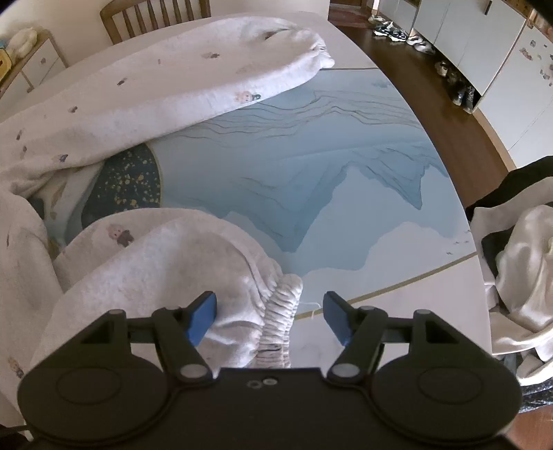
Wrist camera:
What distance separates pixel 122,168 from the camera?
approx. 0.232 m
When you look at this picture and think about how far things are from the camera, which would you say is nearer, pixel 336,195 or pixel 160,63?
pixel 336,195
What's the distance between pixel 388,263 and pixel 305,255?
approx. 0.071 m
How far off is pixel 336,195 from pixel 122,168?
approx. 0.215 m
distance camera pixel 72,111
approx. 0.278 m
